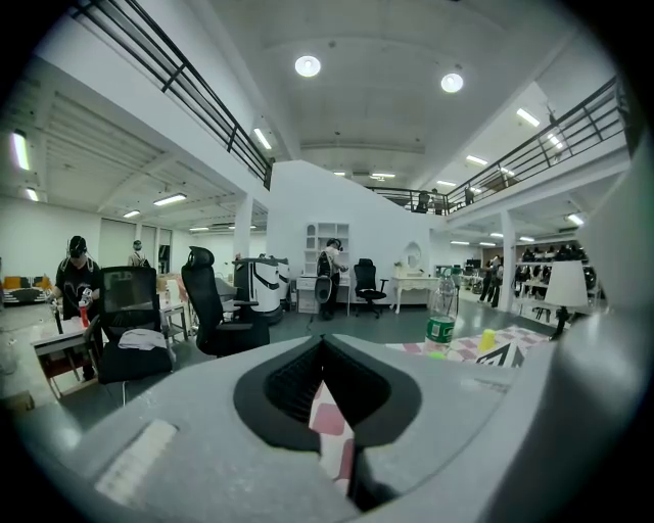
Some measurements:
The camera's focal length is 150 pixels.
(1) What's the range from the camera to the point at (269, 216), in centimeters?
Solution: It's 363.9 cm away.
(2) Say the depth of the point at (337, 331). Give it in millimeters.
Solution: Around 2225 mm.
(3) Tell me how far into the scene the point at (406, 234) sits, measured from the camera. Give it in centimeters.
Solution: Around 332.7 cm.
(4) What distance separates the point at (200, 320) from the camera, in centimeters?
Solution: The point at (200, 320) sits about 88.7 cm away.
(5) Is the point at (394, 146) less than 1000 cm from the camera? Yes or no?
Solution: Yes
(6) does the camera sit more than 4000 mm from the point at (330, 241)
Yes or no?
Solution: No
